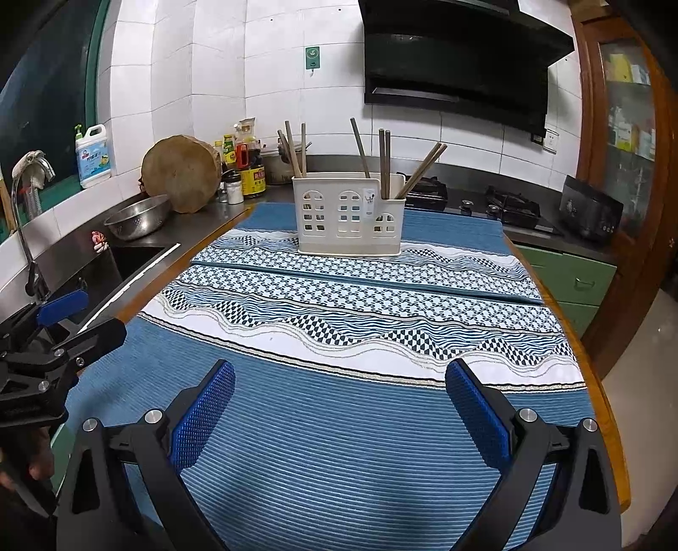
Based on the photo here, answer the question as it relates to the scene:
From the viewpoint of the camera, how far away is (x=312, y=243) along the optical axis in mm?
470

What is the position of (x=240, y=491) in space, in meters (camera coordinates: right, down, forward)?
(-0.081, 0.169, 0.158)

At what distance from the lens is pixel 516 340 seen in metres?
0.29

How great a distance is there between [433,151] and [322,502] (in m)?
0.45

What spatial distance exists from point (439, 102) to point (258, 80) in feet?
2.93

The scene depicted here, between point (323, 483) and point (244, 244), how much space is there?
0.47 metres

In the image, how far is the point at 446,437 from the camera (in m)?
0.20

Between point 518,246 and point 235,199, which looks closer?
point 518,246

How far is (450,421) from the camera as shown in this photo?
0.21 metres

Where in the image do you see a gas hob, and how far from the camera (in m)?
(508,207), 0.854 m

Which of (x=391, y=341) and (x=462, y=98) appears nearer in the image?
(x=391, y=341)

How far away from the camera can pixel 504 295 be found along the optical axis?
0.36 metres

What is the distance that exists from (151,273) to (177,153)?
51.7 centimetres

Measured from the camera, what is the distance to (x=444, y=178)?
1094 mm

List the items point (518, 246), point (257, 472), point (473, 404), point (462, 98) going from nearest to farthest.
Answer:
point (473, 404) < point (257, 472) < point (518, 246) < point (462, 98)

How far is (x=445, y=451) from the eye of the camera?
0.613 feet

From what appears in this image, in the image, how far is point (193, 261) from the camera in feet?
1.54

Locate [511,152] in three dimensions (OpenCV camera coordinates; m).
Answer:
(0.858, -0.673, 0.949)
